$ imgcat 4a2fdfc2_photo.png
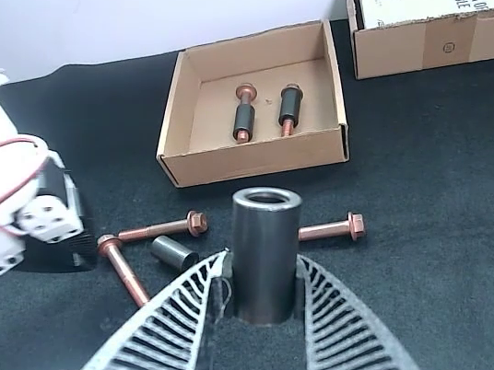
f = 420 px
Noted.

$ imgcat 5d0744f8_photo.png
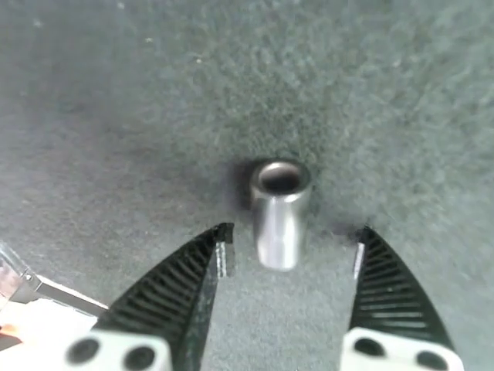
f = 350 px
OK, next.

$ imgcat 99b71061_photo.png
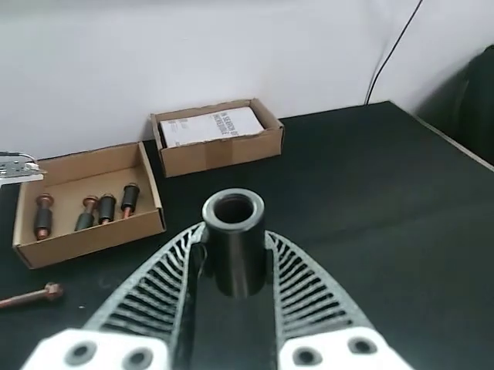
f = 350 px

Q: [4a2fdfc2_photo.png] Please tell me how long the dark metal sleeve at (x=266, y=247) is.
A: 4.2cm or so.
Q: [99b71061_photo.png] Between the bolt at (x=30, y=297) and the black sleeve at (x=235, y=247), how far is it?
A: My estimate is 33.7cm.
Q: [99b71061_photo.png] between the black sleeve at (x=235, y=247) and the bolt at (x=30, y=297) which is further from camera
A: The bolt, I'd say.
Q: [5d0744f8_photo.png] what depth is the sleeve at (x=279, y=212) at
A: 11.4cm.
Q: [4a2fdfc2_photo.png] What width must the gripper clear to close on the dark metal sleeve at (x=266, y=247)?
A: Best guess: 1.9cm.
